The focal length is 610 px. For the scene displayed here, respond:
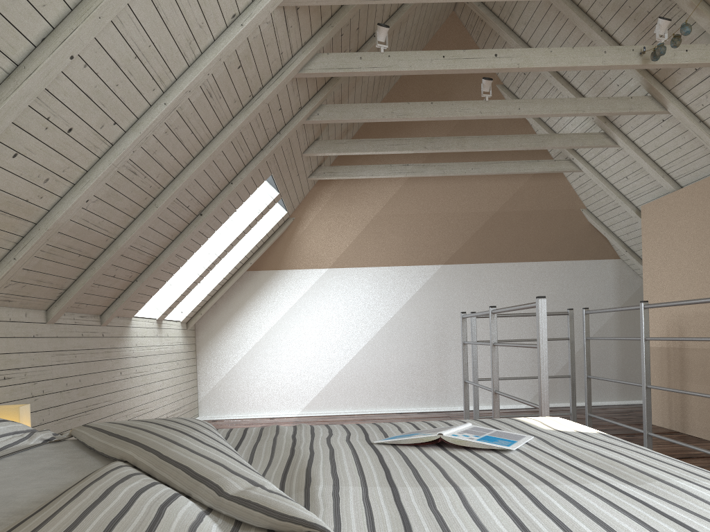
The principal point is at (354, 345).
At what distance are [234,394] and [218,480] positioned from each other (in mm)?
4571

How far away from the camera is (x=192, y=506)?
763 mm

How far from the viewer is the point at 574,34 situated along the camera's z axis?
3.48 meters

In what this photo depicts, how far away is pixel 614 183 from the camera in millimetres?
4470

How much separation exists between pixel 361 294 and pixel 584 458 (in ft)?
14.2

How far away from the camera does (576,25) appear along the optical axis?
342 centimetres

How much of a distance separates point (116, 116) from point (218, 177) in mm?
1128

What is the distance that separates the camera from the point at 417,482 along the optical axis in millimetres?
918

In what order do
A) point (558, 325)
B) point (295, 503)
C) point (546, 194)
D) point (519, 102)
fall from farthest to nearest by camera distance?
point (558, 325) > point (546, 194) > point (519, 102) > point (295, 503)

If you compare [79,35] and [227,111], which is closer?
[79,35]

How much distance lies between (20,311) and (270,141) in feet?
5.03

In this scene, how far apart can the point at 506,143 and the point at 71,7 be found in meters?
3.05

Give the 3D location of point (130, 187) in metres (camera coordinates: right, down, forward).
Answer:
(-0.88, -0.62, 2.38)

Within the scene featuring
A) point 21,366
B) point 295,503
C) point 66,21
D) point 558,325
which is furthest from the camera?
point 558,325

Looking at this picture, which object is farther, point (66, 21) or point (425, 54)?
point (425, 54)

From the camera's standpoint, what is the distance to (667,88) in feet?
10.8

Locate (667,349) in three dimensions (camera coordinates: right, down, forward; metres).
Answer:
(2.07, 0.03, 4.04)

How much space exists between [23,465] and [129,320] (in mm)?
2520

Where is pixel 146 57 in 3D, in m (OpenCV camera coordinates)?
(-0.62, -0.86, 1.82)

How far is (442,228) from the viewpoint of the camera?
517 cm

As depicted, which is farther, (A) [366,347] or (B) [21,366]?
(A) [366,347]

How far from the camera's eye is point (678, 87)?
3.23m

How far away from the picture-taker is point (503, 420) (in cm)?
163
